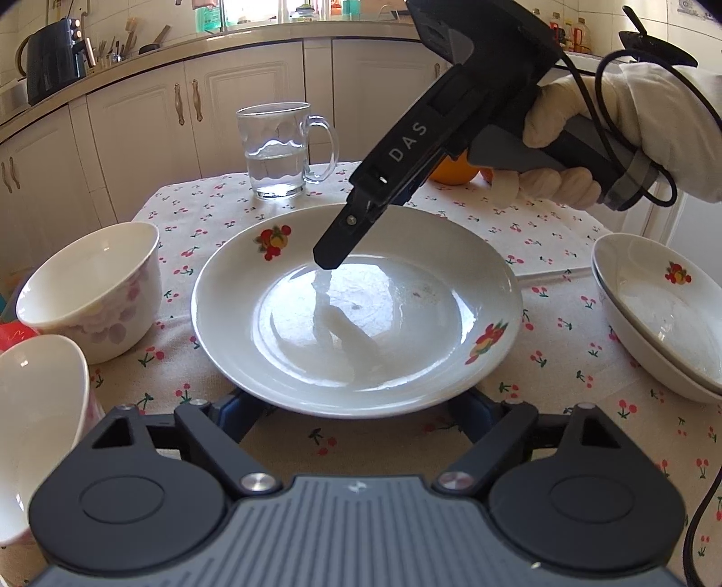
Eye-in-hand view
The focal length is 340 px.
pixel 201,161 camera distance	0.96 meters
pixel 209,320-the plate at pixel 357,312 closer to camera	pixel 209,320
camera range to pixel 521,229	0.30 meters
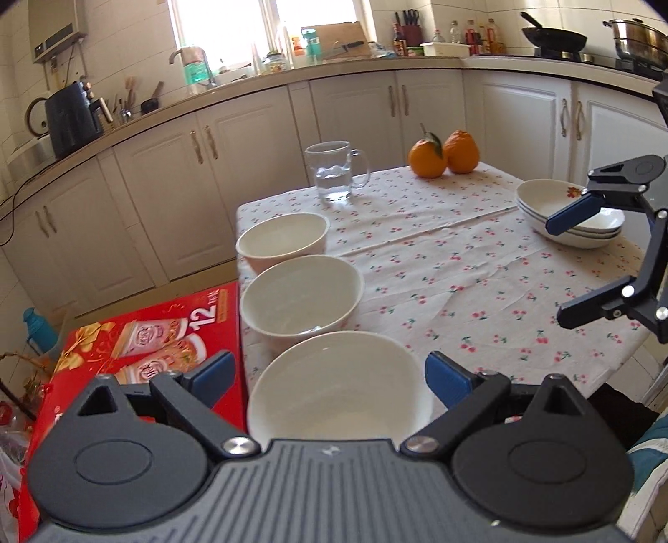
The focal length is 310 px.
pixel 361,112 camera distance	1.19 meters
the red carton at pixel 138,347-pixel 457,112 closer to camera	the red carton at pixel 138,347
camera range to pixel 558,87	0.71 meters
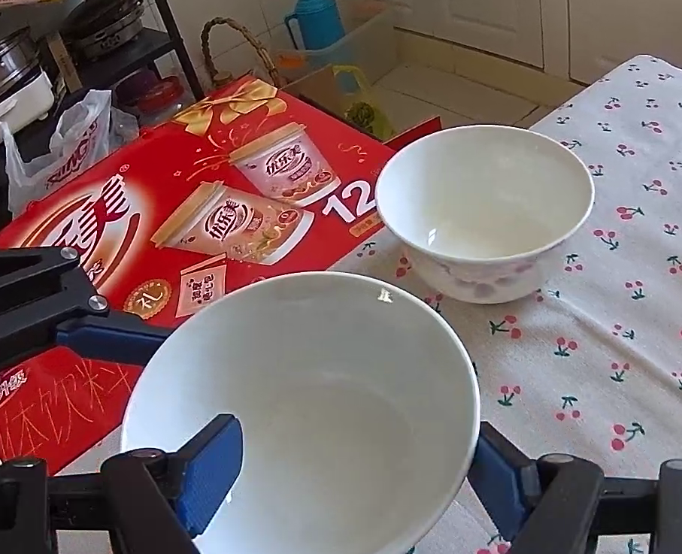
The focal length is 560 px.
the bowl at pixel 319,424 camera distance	0.17 meters
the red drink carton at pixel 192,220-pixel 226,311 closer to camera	pixel 226,311
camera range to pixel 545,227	0.30 meters
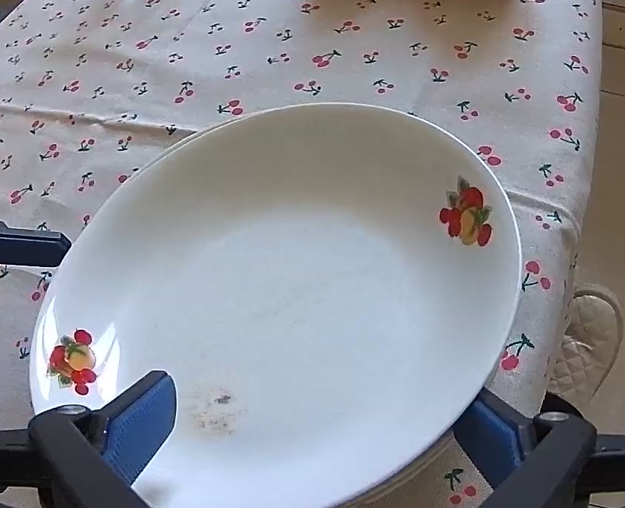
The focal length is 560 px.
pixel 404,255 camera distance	0.18 meters
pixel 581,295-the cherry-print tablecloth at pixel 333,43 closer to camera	the cherry-print tablecloth at pixel 333,43
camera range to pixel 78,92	0.38 meters
